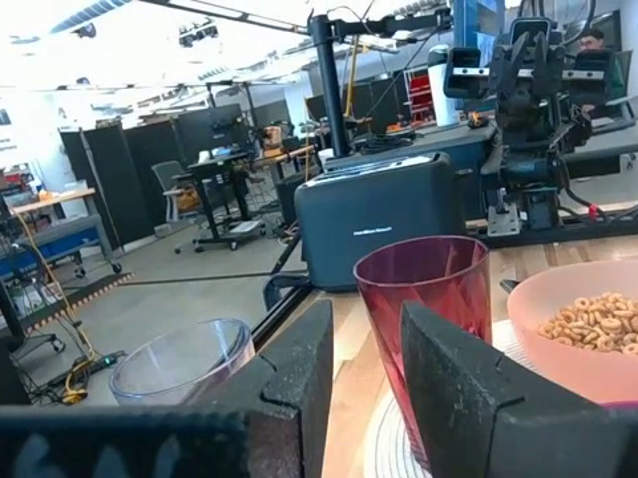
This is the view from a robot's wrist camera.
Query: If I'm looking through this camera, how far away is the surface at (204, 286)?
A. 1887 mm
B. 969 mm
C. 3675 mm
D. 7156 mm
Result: C.
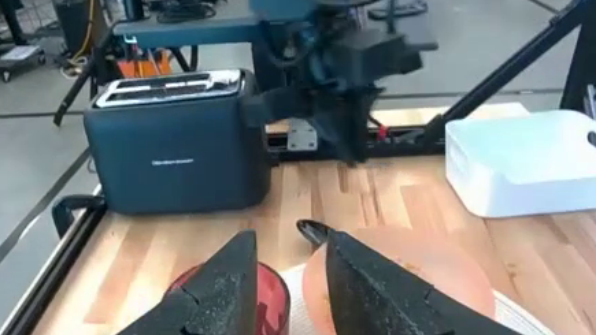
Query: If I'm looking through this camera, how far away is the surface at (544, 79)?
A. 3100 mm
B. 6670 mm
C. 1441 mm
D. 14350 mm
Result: A.
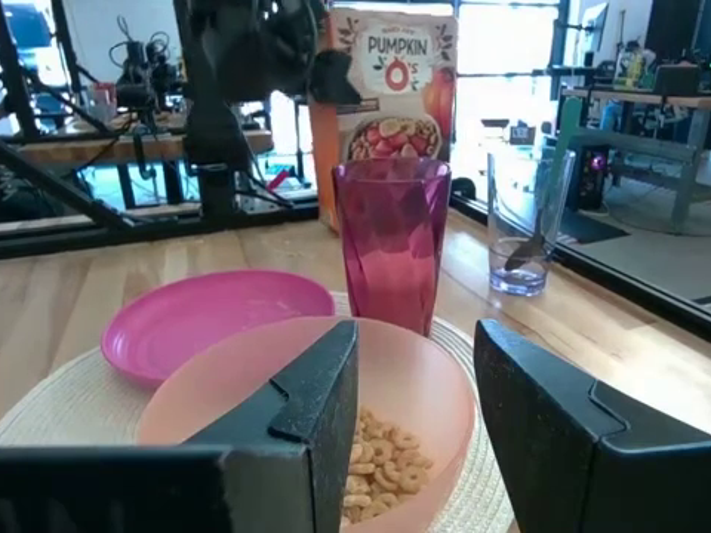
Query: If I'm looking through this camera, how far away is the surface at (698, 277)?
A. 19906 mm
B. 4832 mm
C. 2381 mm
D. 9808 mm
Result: C.
